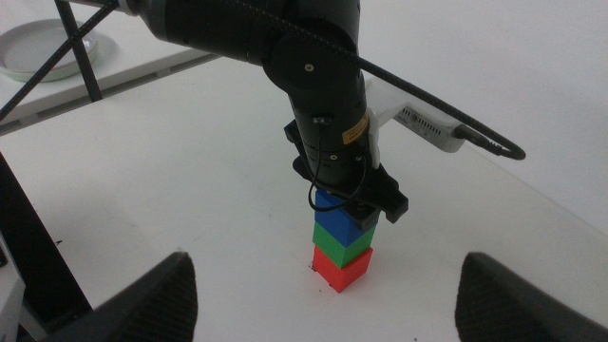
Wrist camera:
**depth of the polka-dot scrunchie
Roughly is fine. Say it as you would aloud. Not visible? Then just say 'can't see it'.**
can't see it

**Tell me if pixel 364,306 is beyond 30 centimetres from the camera.**
yes

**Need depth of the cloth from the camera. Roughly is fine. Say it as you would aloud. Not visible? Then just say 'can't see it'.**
can't see it

